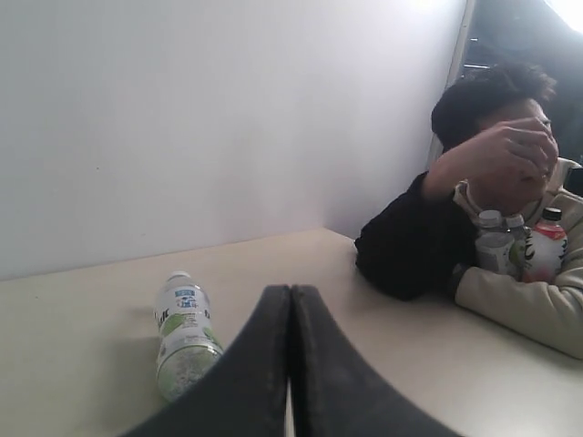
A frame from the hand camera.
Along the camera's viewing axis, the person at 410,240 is 77.0 centimeters out.
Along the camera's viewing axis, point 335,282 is 85.1 centimeters out.
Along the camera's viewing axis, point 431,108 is 134.3 centimeters out.
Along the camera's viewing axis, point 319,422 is 6.1 centimeters out.
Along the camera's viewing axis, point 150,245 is 83.5 centimeters out.
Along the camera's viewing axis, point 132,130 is 74.0 centimeters out.
